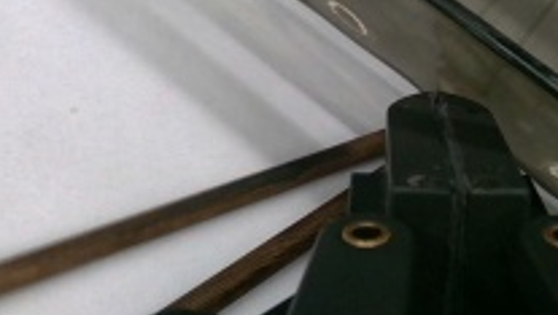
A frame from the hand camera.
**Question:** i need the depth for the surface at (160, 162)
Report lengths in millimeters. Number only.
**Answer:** 112

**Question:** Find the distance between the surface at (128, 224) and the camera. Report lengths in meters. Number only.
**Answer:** 0.109

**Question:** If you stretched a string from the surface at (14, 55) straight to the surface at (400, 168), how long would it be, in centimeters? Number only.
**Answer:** 8.2

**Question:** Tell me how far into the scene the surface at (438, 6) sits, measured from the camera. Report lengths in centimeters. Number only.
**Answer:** 8.5

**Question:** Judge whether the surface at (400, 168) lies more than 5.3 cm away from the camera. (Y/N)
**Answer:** Y

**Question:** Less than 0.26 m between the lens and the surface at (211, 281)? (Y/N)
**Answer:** Y

